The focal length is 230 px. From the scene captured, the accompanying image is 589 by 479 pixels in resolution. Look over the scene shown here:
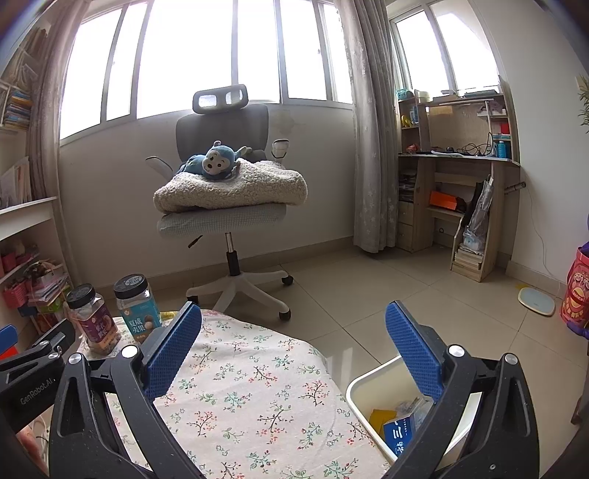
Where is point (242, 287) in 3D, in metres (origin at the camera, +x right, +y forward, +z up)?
(-0.241, 1.009, -0.213)

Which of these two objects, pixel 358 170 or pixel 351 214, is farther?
pixel 351 214

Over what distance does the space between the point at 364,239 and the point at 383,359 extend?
0.941m

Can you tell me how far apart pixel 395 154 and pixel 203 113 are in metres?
1.251

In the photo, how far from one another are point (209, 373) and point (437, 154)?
145.2cm

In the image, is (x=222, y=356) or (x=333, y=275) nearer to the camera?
(x=222, y=356)

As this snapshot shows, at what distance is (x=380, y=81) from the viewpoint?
1.168 meters

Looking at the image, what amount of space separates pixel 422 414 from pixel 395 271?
3.414 feet

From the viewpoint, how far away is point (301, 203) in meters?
0.809

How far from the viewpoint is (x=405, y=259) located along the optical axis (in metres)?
1.436

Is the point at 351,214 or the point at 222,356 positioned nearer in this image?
the point at 222,356

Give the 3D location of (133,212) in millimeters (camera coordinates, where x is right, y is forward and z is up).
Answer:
(-967, 1104, 168)

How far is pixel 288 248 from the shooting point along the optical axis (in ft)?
5.120

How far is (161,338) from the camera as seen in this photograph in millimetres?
76

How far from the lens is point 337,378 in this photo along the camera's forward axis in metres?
0.627

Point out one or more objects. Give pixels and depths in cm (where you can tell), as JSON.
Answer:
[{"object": "blue carton", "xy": [401, 434]}, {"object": "yellow scrap", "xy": [381, 418], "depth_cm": 37.3}]

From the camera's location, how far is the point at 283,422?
0.273 metres

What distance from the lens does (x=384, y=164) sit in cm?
134.1
